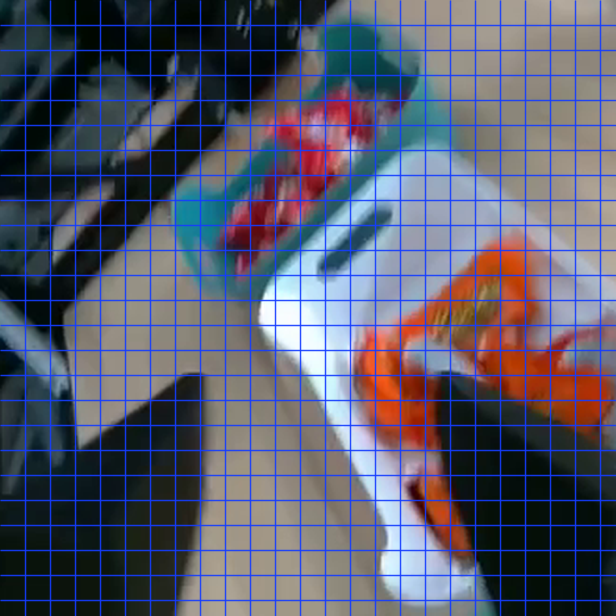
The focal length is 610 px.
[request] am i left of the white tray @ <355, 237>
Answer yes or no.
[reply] Yes
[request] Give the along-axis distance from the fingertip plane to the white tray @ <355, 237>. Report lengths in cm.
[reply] It's 25.2 cm.
